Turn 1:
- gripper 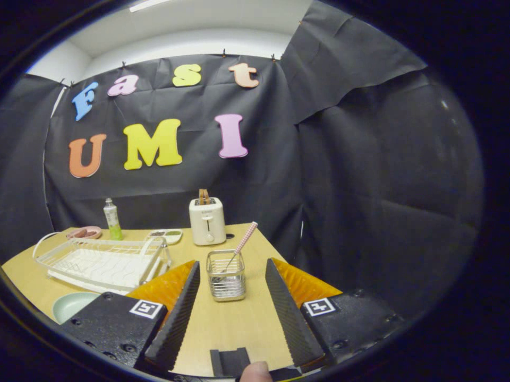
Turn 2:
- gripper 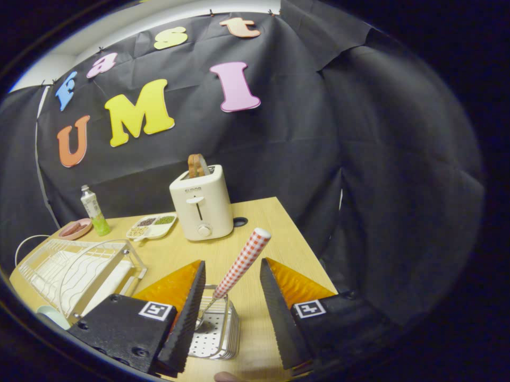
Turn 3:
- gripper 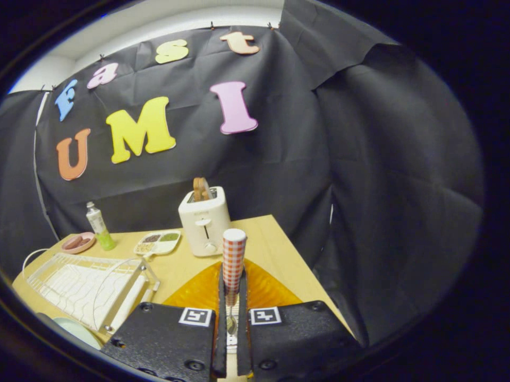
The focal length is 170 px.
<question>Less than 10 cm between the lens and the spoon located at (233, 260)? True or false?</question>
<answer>true</answer>
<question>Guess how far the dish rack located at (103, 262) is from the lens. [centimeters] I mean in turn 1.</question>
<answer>approximately 31.7 cm</answer>
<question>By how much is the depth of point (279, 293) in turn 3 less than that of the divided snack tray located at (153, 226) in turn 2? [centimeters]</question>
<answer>39.9 cm</answer>
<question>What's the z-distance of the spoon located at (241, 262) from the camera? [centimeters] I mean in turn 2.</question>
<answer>approximately 11.5 cm</answer>
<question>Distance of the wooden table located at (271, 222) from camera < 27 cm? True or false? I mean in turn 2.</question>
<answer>false</answer>
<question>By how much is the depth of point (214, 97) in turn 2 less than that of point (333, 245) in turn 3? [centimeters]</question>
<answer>26.8 cm</answer>
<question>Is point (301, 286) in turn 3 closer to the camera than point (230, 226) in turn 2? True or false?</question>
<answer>true</answer>
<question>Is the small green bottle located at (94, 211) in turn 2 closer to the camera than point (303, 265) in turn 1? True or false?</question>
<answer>true</answer>
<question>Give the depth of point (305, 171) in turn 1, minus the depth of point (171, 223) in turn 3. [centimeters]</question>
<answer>30.4 cm</answer>
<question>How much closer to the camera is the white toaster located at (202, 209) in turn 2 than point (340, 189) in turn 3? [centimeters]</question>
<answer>41.1 cm</answer>
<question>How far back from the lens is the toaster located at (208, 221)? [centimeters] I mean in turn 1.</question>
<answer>approximately 58.5 cm</answer>
